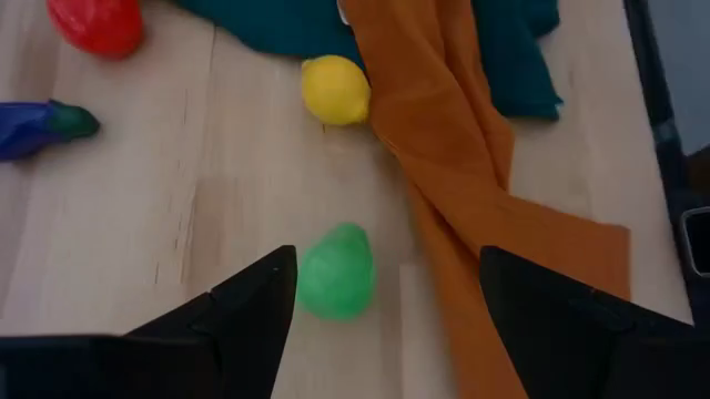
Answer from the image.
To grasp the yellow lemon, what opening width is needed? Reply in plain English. In reality, the yellow lemon is 45 mm wide.
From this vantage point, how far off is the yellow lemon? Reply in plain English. The depth of the yellow lemon is 228 mm.
